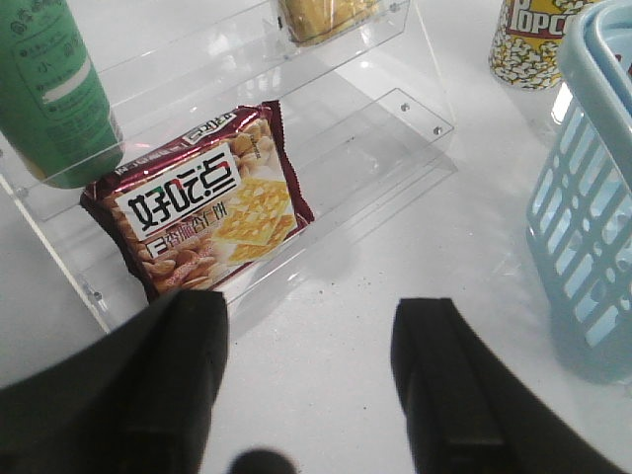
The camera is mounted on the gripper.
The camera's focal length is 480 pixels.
**Question:** From where this photo was taken, how far away is the point at (289, 232)?
**Answer:** 40.0 cm, roughly.

**Question:** How far does the camera sit from the point at (4, 18)?
**Answer:** Depth: 23.7 cm.

**Question:** What's the range from the camera to the point at (552, 137)?
**Answer:** Its depth is about 50.1 cm.

